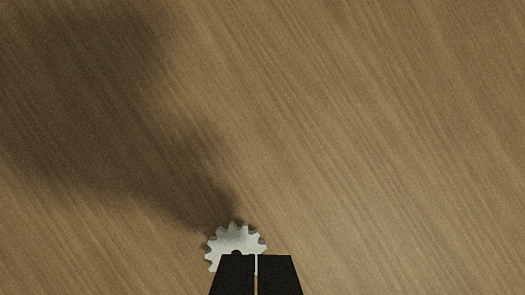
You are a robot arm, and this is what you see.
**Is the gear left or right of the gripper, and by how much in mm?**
12 millimetres to the left

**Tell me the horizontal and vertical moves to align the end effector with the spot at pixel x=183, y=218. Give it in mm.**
42 millimetres to the left, 12 millimetres up

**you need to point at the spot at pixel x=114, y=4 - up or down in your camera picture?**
up

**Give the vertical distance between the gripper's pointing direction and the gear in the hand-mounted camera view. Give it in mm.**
1 millimetre up

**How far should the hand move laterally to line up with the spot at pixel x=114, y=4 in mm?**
77 millimetres to the left

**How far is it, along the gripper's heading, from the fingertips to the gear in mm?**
roughly 44 millimetres

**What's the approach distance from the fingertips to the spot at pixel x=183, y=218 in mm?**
roughly 54 millimetres

